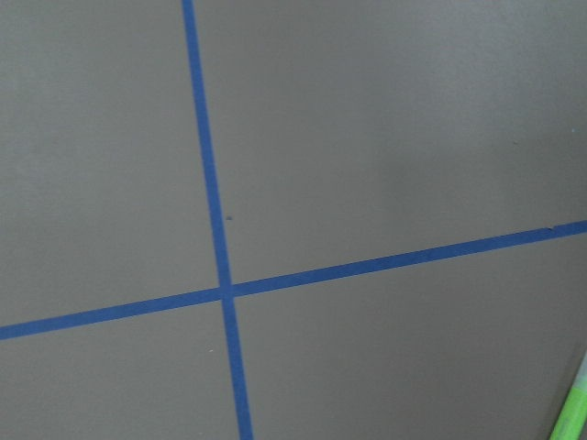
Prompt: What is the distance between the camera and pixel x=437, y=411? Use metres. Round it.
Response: approx. 0.32 m

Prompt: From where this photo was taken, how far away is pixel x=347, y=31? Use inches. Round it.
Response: approx. 15 in

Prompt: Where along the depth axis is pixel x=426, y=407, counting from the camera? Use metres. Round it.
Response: approx. 0.32 m

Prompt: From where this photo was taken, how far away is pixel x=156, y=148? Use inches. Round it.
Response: approx. 14 in

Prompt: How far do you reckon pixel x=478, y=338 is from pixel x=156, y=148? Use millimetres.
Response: approx. 298 mm

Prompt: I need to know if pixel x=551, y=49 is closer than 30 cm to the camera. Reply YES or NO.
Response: NO

